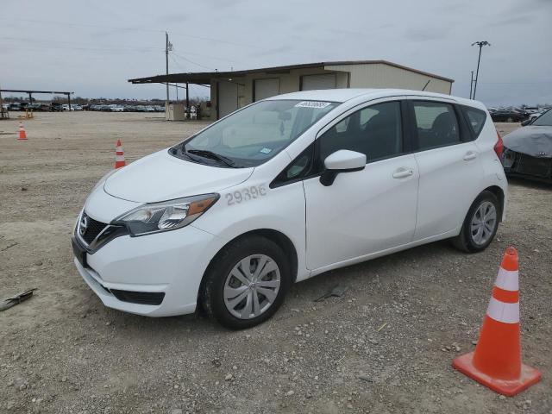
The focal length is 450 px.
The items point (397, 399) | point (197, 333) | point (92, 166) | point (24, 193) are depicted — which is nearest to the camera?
point (397, 399)

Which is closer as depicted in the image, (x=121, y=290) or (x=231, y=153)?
(x=121, y=290)

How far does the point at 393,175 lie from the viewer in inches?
151

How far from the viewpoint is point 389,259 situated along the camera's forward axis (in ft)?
15.2

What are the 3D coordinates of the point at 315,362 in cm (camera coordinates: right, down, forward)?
(25, 100, 293)

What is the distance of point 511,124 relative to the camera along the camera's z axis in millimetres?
38750

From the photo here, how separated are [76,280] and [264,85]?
1129 inches

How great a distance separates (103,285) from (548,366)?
9.63 feet

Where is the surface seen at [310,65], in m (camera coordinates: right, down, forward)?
(1.81, -7.49, 24.14)

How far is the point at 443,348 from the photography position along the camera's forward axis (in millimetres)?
3109

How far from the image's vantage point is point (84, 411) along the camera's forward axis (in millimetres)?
2473

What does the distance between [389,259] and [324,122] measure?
1.80 m

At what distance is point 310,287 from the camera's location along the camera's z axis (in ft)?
13.1

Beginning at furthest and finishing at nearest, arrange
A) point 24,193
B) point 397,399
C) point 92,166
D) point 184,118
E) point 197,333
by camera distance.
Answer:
point 184,118 > point 92,166 > point 24,193 > point 197,333 > point 397,399

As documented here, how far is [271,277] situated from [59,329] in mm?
1548

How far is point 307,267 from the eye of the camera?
3.49m

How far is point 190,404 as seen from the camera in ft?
8.32

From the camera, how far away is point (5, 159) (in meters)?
10.9

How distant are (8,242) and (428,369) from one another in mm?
4404

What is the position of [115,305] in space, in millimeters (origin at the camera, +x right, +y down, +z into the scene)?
(-1064, 653, 3006)

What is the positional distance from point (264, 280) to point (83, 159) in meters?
9.72

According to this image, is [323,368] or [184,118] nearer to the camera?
[323,368]

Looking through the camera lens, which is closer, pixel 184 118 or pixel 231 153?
pixel 231 153
